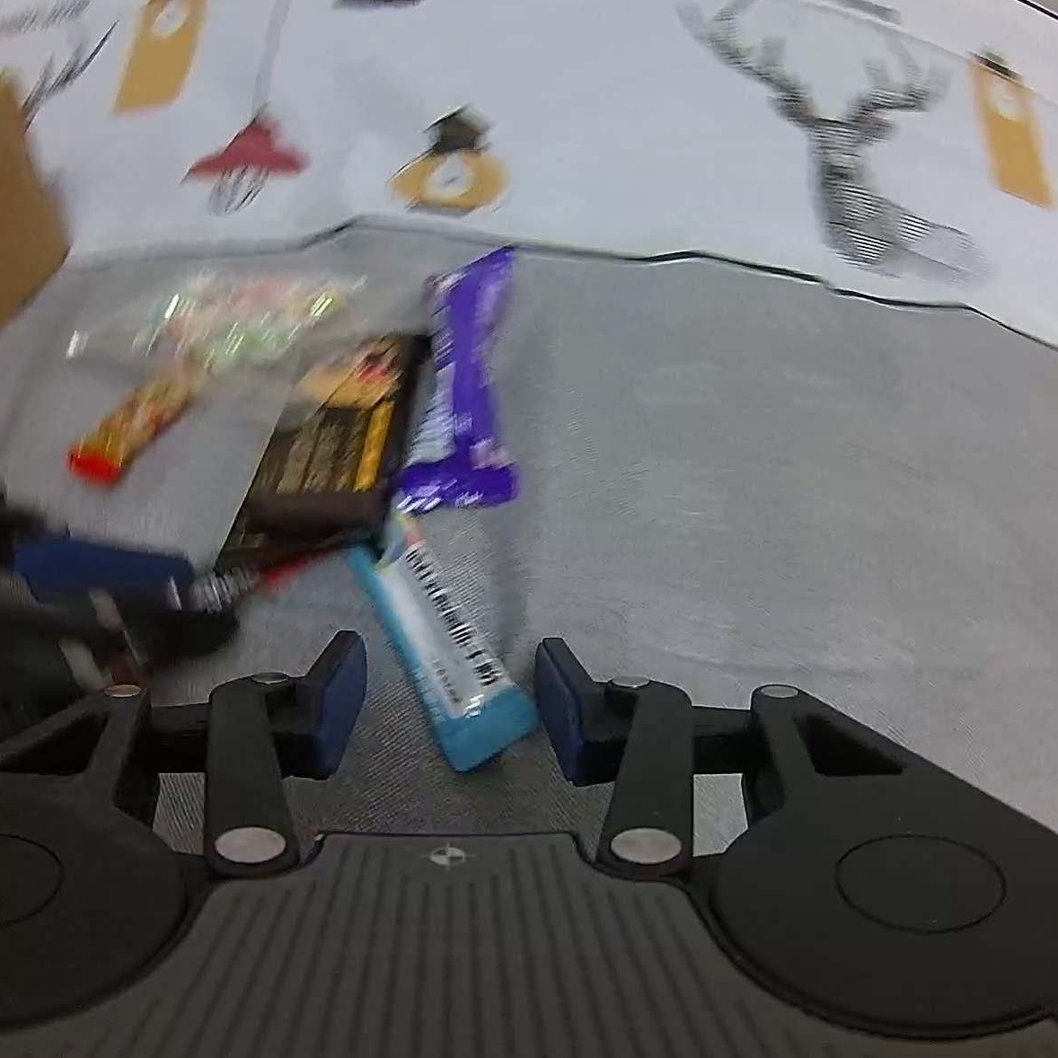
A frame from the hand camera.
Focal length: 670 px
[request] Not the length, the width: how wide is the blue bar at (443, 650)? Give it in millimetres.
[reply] around 22 millimetres
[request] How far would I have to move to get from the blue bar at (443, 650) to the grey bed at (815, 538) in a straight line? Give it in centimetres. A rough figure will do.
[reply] around 12 centimetres
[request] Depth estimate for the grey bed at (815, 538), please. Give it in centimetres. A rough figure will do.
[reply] around 19 centimetres
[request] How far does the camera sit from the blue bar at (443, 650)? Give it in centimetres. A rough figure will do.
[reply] around 17 centimetres
